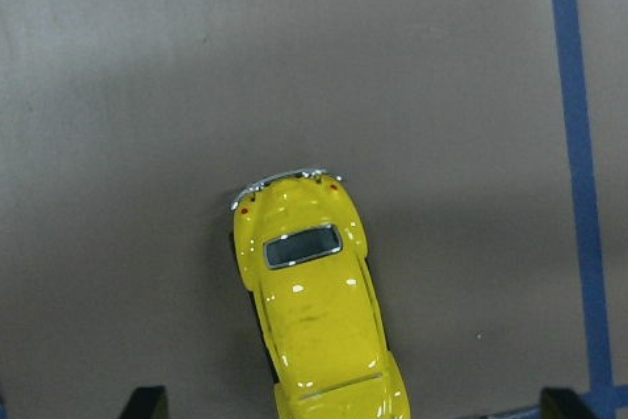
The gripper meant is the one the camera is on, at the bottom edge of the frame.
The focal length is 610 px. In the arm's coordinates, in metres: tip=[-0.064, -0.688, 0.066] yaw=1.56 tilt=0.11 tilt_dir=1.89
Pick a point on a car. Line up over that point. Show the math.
Car: at (318, 314)
Going straight down, the gripper lands at: (325, 348)
Gap right in the image ≈ -0.002 m
Gap up in the image ≈ 0.012 m
Image right, in the arm's axes = (cos(yaw), sin(yaw)) = (cos(1.56), sin(1.56)) = (0.011, 1.000)
Image up, in the arm's axes = (-sin(yaw), cos(yaw)) = (-1.000, 0.011)
Move = gap right × image right + gap up × image up = -0.002 × (0.011, 1.000) + 0.012 × (-1.000, 0.011) = (-0.012, -0.002) m
Target = tip + move = (-0.064, -0.688) + (-0.012, -0.002) = (-0.076, -0.690) m
Length of the move = √((-0.012)² + (-0.002)²) = 0.012 m
Lined up already (within 0.02 m)? 0.012 < 0.02, so yes
